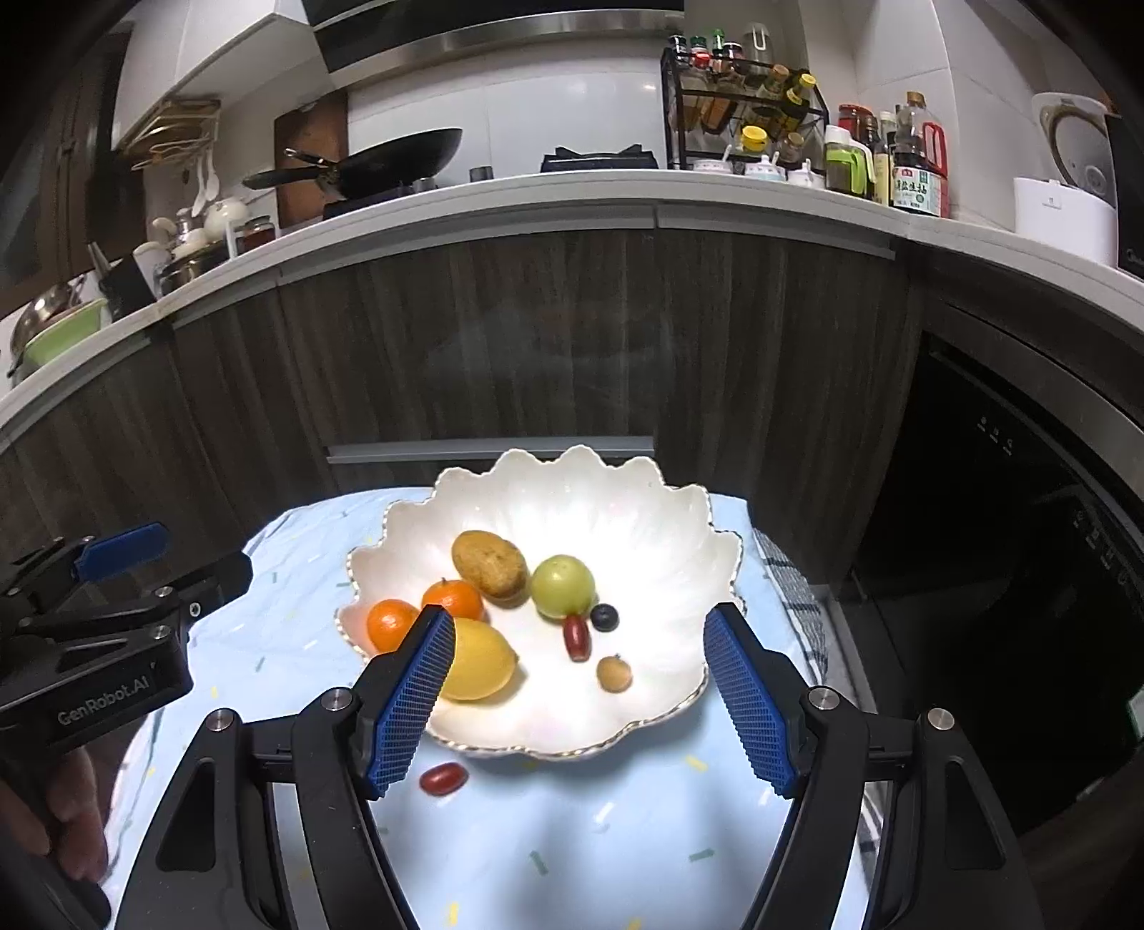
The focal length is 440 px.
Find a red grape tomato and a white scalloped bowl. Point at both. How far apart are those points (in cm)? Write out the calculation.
Red grape tomato: at (576, 637), depth ~ 29.0 cm
White scalloped bowl: at (644, 516), depth ~ 37.0 cm
Offset across the image ~ 9.7 cm
Depth offset = 37.0 - 29.0 = 8.0 cm
Straight-line distance = sqrt(offset across the image**2 + depth offset**2) = sqrt(9.7**2 + 8.0**2) = 12.6 cm
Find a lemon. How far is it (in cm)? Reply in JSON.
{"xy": [481, 659], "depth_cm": 24.9}
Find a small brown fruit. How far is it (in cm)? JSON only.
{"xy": [613, 673], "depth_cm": 26.4}
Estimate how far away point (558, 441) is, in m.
0.669
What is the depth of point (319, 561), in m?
0.389
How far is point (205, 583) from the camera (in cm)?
11.1
